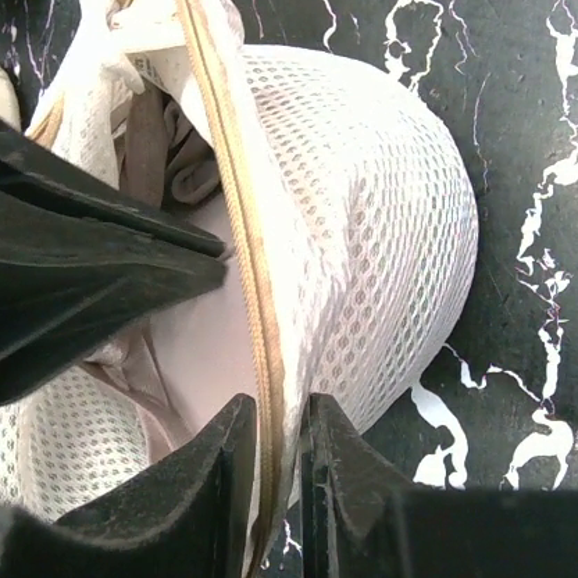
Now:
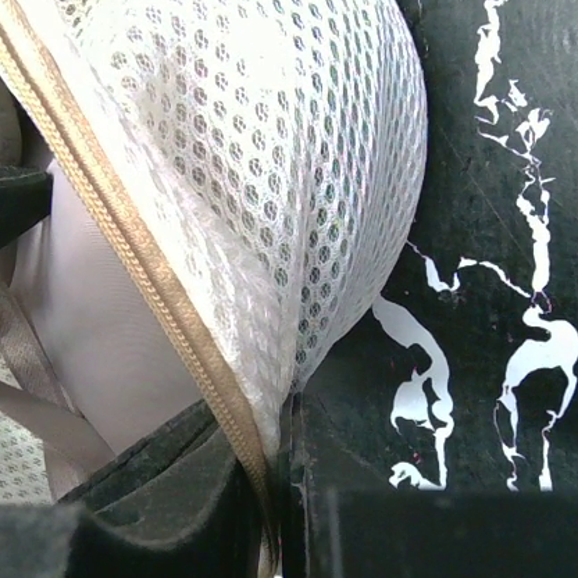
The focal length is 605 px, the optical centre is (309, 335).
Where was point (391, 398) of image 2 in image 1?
[415, 466]
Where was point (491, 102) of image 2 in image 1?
[529, 260]
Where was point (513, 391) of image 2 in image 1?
[517, 470]
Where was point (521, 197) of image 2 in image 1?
[542, 330]
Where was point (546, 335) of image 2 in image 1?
[548, 431]
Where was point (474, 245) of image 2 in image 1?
[502, 357]
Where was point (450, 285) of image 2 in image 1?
[479, 384]
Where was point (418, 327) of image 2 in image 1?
[448, 413]
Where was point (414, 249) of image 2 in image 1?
[453, 353]
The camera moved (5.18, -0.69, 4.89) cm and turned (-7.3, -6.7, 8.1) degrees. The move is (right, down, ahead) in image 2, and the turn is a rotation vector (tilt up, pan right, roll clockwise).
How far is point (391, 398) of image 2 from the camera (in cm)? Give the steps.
Match in image 1: (415, 466)
Lens distortion: small
With the camera's turn undone = (415, 466) rotated by (7.3, 6.7, -8.1) degrees = (499, 369)
Shift in x = 499 − 391 = 108 px
Pixels from centre = 499 − 309 = 190 px
Depth = (focal length × move right − pixels from centre × move ahead) / shift = (605 × 5.18 − 190 × 4.89) / 108 = (3133.9 − 929.1) / 108 = 2204.8 / 108 = 20.4 cm
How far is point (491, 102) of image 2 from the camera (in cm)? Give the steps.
Match in image 1: (529, 260)
Lens distortion: small
With the camera's turn undone = (529, 260) rotated by (7.3, 6.7, -8.1) degrees = (601, 136)
Shift in x = 601 − 491 = 110 px
Pixels from centre = 601 − 309 = 292 px
Depth = (focal length × move right − pixels from centre × move ahead) / shift = (605 × 5.18 − 292 × 4.89) / 110 = (3133.9 − 1427.88) / 110 = 1706.02 / 110 = 15.5 cm
